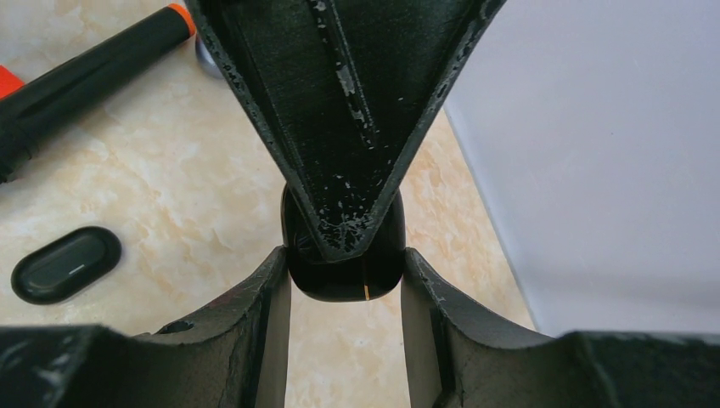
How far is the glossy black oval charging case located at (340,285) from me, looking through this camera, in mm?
Approximately 131 millimeters.
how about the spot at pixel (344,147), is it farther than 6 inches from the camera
No.
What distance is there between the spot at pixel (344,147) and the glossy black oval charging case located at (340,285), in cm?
Approximately 5.8 centimeters.
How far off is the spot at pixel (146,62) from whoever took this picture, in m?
Approximately 0.326 meters.
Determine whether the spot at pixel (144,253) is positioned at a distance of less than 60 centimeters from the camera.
Yes.
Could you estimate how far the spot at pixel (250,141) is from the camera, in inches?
Approximately 15.2 inches.
